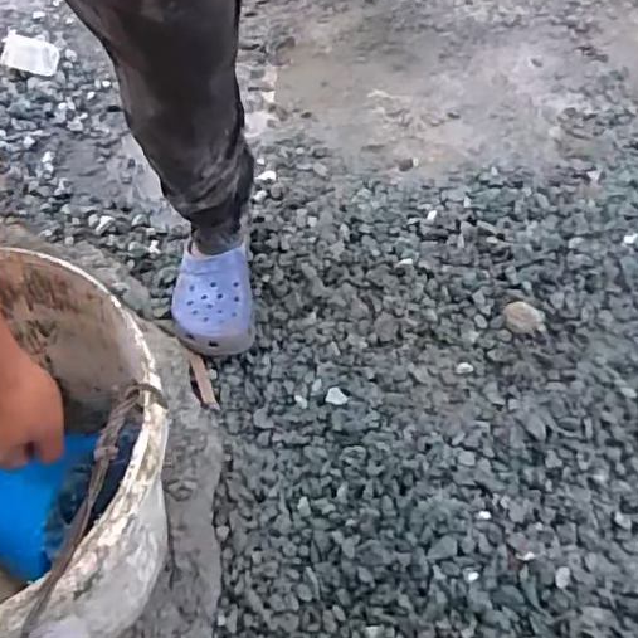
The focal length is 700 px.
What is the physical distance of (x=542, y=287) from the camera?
98.5 centimetres

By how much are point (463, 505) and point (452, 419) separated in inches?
4.33

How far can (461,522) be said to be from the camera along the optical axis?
32.33 inches

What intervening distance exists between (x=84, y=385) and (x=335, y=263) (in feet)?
1.492

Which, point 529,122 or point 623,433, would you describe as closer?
point 623,433

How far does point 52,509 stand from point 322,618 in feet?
1.104

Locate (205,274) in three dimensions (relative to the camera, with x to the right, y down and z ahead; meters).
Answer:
(-0.171, -0.069, 1.025)

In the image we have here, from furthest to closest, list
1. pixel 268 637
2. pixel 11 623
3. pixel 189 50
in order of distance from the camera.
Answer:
pixel 268 637 > pixel 189 50 > pixel 11 623

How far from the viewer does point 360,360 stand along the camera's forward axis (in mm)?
961

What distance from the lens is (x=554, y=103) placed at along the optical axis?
4.233 ft

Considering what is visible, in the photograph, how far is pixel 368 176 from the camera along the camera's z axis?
3.899ft

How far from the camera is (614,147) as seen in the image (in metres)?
1.228

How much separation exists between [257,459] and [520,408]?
0.335 m

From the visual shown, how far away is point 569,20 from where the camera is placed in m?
1.364

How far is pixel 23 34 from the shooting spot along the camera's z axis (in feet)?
3.978

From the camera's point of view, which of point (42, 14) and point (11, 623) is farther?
point (42, 14)

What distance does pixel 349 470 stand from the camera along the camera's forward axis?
2.909 ft

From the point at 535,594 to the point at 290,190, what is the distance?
687 mm

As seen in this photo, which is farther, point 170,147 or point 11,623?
point 170,147

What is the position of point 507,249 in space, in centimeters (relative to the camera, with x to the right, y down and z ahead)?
(27.7, -10.9, 107.7)

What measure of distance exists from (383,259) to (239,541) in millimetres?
452

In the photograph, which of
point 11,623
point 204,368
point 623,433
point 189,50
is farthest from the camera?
point 204,368

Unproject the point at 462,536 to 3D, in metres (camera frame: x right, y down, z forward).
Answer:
(0.150, 0.231, 0.815)
